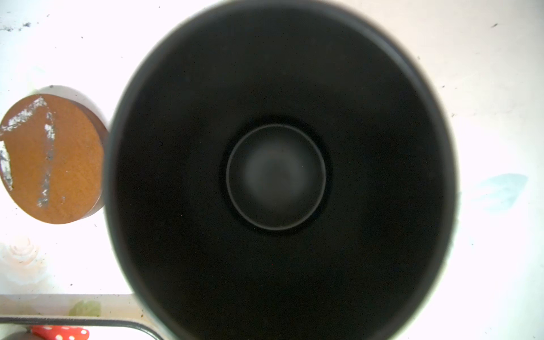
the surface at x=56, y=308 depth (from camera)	20 centimetres
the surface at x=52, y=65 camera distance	17 centimetres
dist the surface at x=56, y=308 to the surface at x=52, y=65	23 centimetres
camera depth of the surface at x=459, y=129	15 centimetres
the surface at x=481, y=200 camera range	16 centimetres
